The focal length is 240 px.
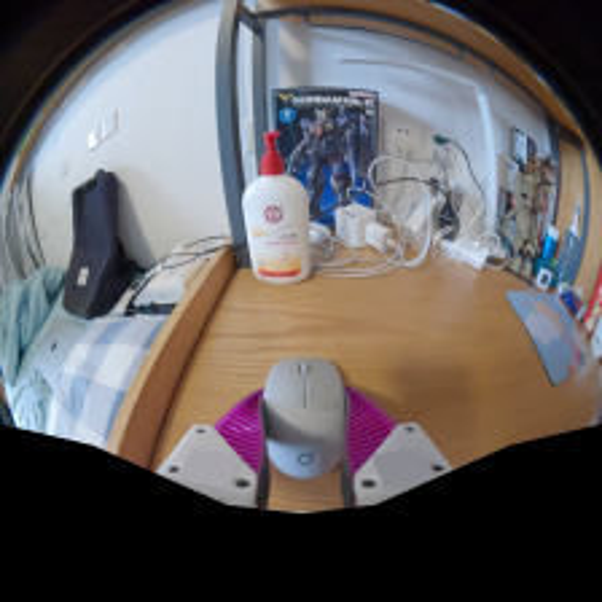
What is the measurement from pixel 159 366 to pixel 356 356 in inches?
7.83

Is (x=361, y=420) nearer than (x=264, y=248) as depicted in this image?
Yes

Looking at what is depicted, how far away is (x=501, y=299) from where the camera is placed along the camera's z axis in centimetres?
28.7

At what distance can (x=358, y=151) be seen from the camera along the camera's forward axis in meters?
0.358

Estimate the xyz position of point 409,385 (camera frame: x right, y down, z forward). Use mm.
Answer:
(105, 83, 201)

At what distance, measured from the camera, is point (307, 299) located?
307 millimetres

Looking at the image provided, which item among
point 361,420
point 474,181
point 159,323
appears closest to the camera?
point 361,420

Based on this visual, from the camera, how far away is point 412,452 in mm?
74

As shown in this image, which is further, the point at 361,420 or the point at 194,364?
the point at 194,364

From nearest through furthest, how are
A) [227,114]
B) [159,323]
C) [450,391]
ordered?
[450,391] → [227,114] → [159,323]

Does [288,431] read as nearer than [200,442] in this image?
No

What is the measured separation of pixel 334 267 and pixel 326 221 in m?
0.135

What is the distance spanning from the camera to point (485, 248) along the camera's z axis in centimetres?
32.7

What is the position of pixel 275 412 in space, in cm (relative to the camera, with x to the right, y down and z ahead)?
(-1.5, 6.6, 12.7)

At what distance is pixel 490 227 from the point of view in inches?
15.53

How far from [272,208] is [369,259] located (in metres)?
0.195

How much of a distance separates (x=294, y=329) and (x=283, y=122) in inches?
14.17

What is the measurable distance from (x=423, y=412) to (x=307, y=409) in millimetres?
125

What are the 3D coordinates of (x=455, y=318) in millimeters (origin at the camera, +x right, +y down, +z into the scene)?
(206, 24, 265)

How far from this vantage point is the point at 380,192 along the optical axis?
18.51 inches

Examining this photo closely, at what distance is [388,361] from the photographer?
0.742 ft

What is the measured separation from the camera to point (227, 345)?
0.253m

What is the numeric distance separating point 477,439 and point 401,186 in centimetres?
50.1
